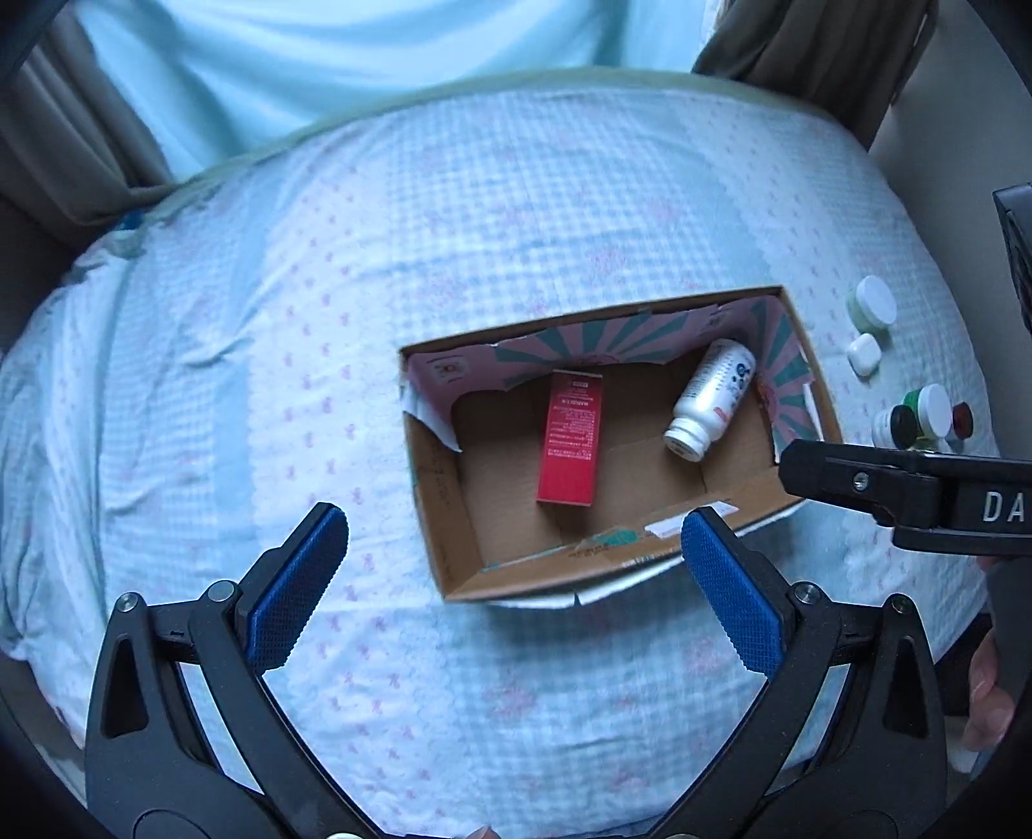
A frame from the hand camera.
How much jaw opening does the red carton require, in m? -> 0.04
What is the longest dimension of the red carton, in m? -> 0.10
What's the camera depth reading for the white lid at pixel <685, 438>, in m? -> 0.30
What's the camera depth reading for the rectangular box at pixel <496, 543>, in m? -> 0.32
